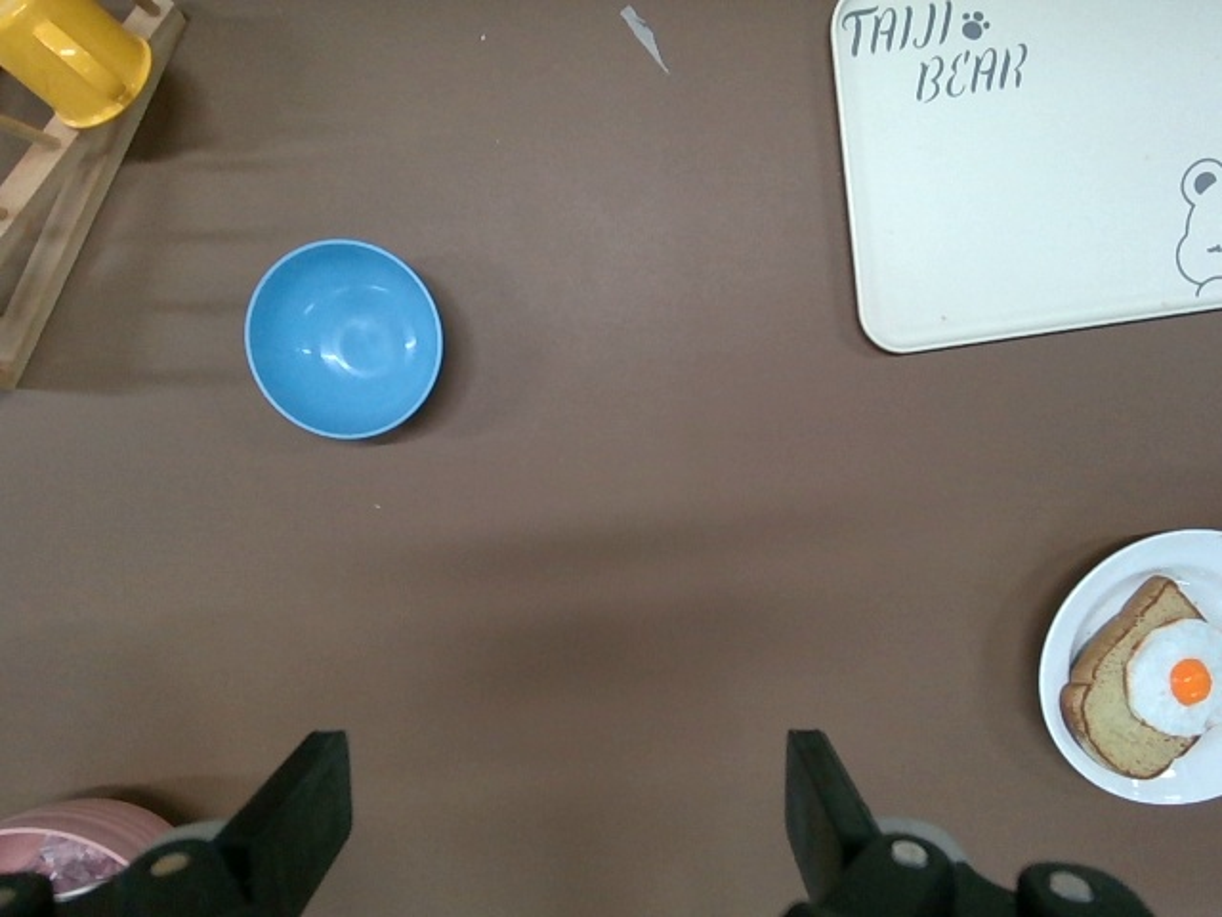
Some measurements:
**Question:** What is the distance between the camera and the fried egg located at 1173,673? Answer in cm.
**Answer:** 54.4 centimetres

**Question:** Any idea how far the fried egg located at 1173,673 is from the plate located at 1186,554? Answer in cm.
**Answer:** 9.0 centimetres

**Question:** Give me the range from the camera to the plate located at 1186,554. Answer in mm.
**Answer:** 560 millimetres

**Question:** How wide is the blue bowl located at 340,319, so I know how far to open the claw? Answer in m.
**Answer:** 0.136 metres

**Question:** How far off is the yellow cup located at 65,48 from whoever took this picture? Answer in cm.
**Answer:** 44.1 centimetres

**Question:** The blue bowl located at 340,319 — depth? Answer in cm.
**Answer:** 54.6 centimetres

